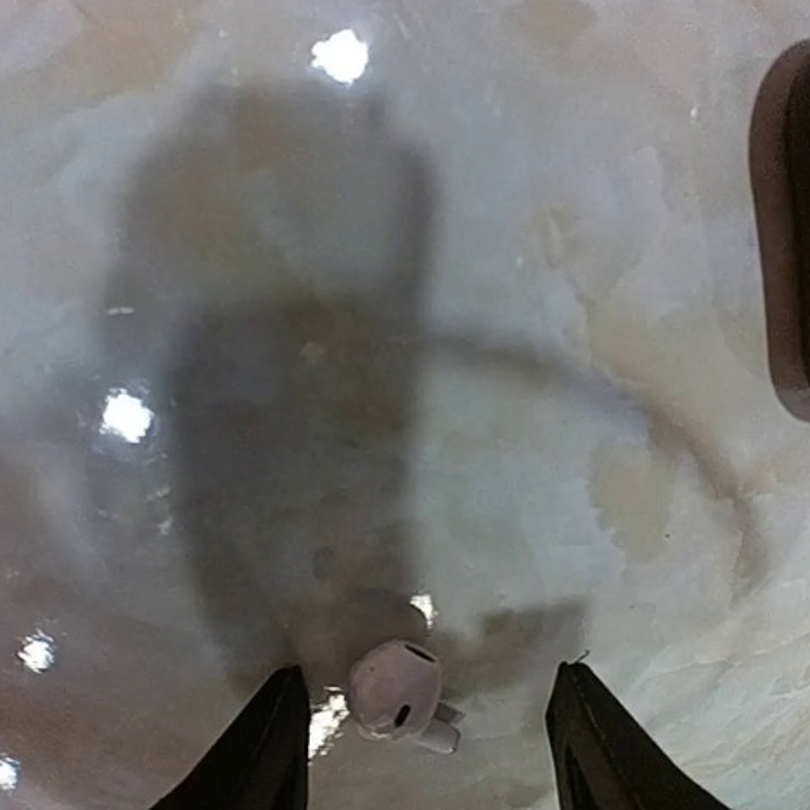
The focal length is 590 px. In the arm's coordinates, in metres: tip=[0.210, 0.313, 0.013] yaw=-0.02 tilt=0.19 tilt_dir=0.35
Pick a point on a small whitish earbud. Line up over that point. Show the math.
Small whitish earbud: at (395, 684)
Spot straight below the gripper: (430, 696)
Offset right in the picture: about -0.006 m
Offset up in the picture: about 0.010 m
Picture right, in the arm's axes = (cos(yaw), sin(yaw)) = (cos(-0.02), sin(-0.02)) = (1.000, -0.020)
Picture up, in the arm's axes = (-sin(yaw), cos(yaw)) = (0.020, 1.000)
Move = offset right * picture right + offset up * picture up = -0.006 * (1.000, -0.020) + 0.010 * (0.020, 1.000) = (-0.006, 0.010) m
Goal = tip + move = (0.210, 0.313) + (-0.006, 0.010) = (0.204, 0.323) m
Distance to move = sqrt((-0.006)^2 + 0.010^2) = 0.012 m
Lined up before moving (within 0.02 m)? 0.012 < 0.02, so yes
